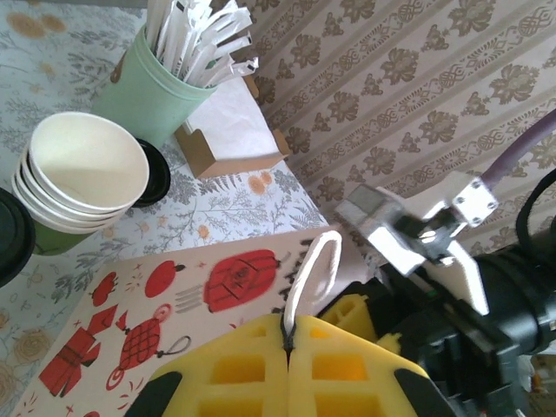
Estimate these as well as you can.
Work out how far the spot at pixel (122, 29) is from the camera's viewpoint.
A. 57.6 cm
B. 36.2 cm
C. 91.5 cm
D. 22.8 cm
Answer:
A. 57.6 cm
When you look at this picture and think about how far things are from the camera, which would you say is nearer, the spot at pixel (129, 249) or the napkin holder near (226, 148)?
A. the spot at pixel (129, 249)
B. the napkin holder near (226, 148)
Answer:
A. the spot at pixel (129, 249)
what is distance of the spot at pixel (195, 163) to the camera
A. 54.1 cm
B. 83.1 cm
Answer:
A. 54.1 cm
